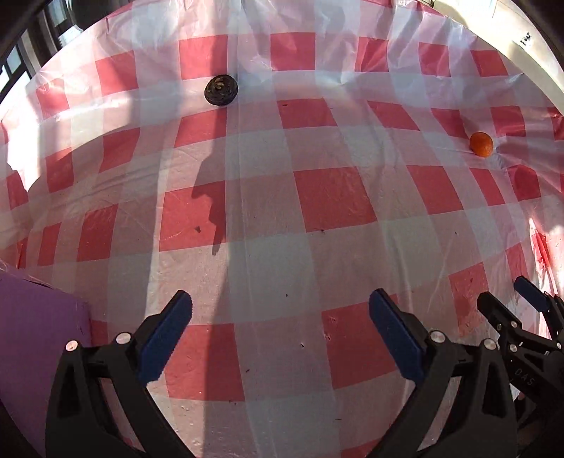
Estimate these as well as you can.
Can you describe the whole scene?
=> A checked cloth is spread out with a small dark round object and a small orange one lying apart on it. Black gripper fingers with blue pads reach in from the bottom, and a similar black and blue mechanism shows at the right edge. Part of a purple object is visible at the lower left.
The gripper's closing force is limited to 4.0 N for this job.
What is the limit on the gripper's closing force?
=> 4.0 N
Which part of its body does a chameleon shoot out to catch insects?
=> A chameleon shoots out its long, sticky tongue.
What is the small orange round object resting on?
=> It is resting on a checked cloth.
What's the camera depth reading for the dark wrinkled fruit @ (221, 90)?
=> Approx. 0.199 m.
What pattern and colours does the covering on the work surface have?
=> The surface is covered by a red and white checked cloth.
